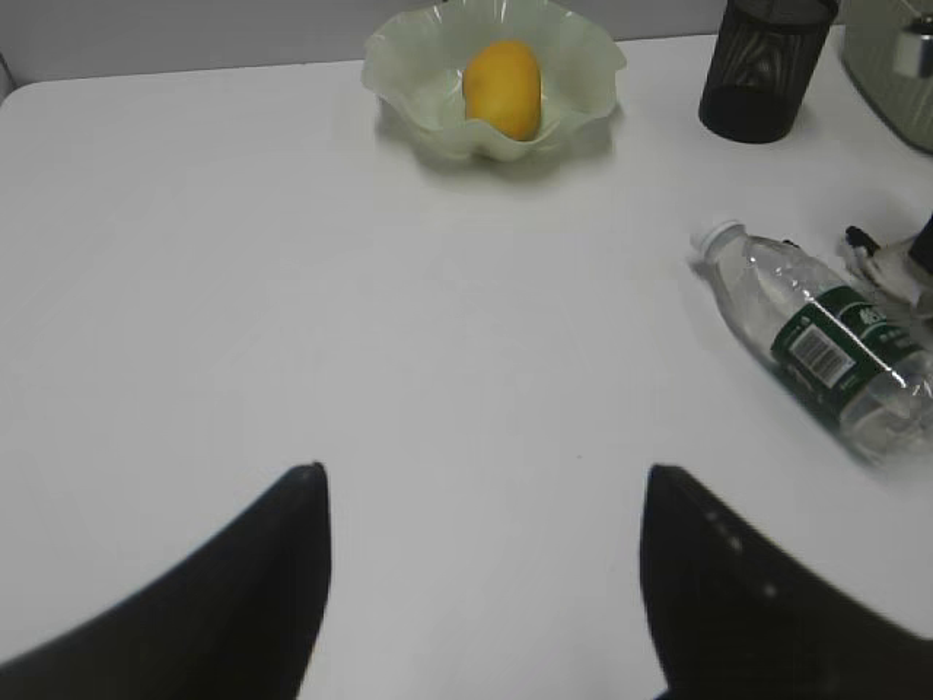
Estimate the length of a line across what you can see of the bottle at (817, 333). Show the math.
Physical size ≈ 5.7 cm
Edge pixels: (784, 369), (857, 293)
Size in pixels = √((857 - 784)² + (369 - 293)²) = 105 px
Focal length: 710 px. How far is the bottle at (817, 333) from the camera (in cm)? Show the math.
Distance = focal length × physical size / size in pixels = 710 × 5.7 / 105 = 38.5 cm
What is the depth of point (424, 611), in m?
0.34
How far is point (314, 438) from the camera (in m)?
0.40
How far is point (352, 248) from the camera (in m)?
0.50
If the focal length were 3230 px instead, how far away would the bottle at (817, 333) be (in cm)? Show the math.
Distance = focal length × physical size / size in pixels = 3230 × 5.7 / 105 = 175.3 cm
